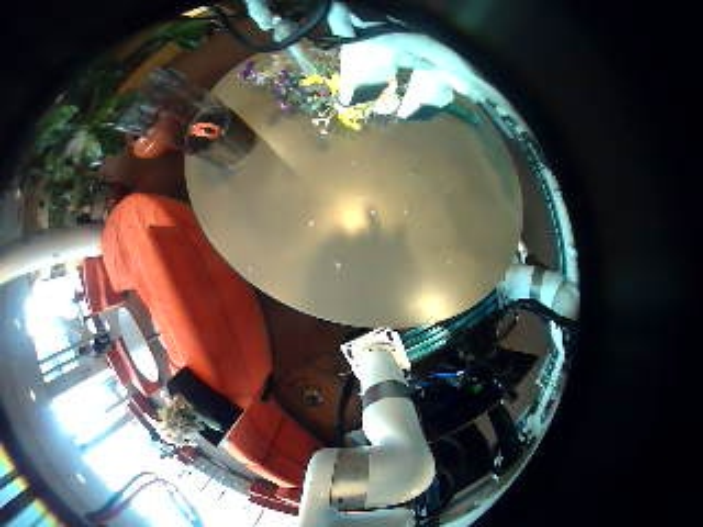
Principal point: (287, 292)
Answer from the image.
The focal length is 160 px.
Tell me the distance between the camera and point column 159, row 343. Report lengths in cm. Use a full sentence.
From the lens, point column 159, row 343 is about 147.6 cm away.
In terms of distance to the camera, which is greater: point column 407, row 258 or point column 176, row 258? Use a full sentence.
As for point column 407, row 258 and point column 176, row 258, the farther away is point column 176, row 258.
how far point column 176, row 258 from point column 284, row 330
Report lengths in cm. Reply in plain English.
Straight-line distance, point column 176, row 258 to point column 284, row 330: 83.9 cm.
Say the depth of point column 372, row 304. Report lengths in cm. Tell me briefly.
The scene depth at point column 372, row 304 is 27.3 cm.
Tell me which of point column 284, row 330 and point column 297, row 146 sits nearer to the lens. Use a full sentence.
Weighing point column 284, row 330 against point column 297, row 146 for camera distance, the nearer is point column 297, row 146.
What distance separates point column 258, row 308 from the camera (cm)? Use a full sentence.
The distance between the lens and point column 258, row 308 is 111.8 cm.
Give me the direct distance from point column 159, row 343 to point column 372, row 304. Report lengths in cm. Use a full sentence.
The actual distance between point column 159, row 343 and point column 372, row 304 is close to 202.5 cm.
